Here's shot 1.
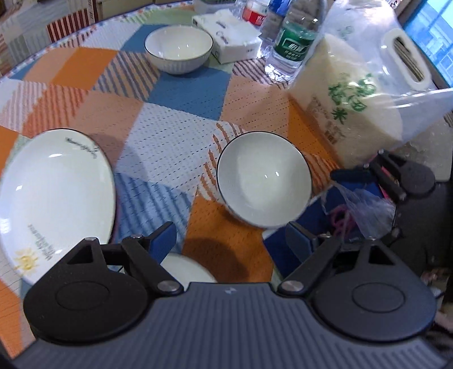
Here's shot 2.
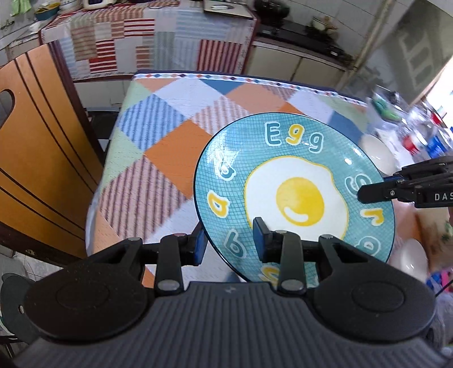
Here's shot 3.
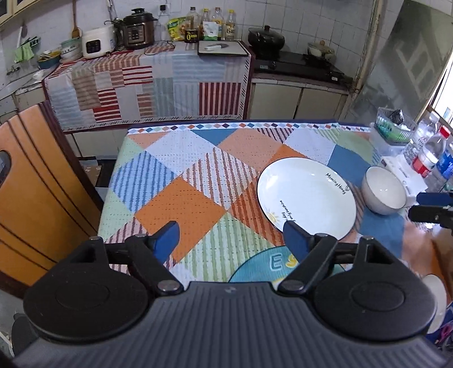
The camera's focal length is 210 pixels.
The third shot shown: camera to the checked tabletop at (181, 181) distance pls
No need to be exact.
~411 mm.
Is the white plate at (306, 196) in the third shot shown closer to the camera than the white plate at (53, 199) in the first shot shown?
No.
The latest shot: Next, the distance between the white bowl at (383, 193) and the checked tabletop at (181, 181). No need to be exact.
~445 mm.
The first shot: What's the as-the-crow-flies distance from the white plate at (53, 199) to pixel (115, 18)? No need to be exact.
~489 mm.
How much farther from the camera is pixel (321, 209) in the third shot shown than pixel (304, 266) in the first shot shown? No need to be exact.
308 mm.
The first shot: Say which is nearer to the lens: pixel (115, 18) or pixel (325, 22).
Pixel (325, 22).
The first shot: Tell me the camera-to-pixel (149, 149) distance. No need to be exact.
~282 mm.
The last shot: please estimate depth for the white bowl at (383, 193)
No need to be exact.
~387 mm.
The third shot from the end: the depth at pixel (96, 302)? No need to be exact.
~45 mm.
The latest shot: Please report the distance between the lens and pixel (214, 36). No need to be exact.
~1192 mm.
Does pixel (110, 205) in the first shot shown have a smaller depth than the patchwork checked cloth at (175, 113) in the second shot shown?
Yes.
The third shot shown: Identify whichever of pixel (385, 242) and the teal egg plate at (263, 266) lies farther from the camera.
Pixel (385, 242).
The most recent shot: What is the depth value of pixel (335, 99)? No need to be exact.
~1296 mm.
